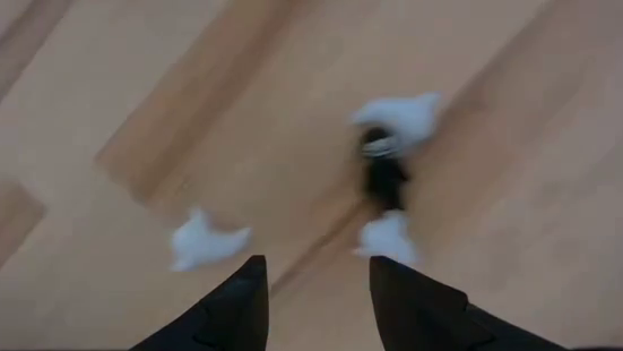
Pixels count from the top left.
how far sideways is the black trinket at (382, 180) from the tool tip
Answer:
Right by 2.6 centimetres.
How far am I from the white trinket at (205, 240), measured at the fingertips?
Answer:
Around 6.3 centimetres.
How deep is the black trinket at (382, 180) relative to the fingertips, in the gripper's pointing direction?
Answer:
Around 4.5 centimetres.
Q: Based on the wrist camera image, which vertical direction must the end effector shift to point directly at the black trinket at (382, 180)?
Answer:
Up.
